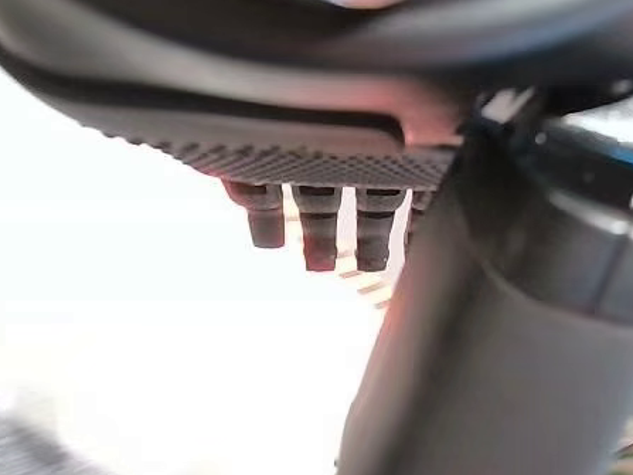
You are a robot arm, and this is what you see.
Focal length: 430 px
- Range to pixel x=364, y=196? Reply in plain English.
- Roughly 15.3 cm from the viewpoint.
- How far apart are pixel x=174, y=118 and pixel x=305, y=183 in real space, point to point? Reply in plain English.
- approx 3.4 cm
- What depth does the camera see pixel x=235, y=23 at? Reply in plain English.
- 5.3 cm or so.
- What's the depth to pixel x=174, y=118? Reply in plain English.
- It's roughly 6.9 cm from the lens.
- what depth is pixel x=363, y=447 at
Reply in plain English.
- Looks like 7.4 cm.
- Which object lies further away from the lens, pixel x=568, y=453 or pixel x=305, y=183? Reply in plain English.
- I'd go with pixel x=305, y=183.
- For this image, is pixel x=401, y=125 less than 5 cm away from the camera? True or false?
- False.
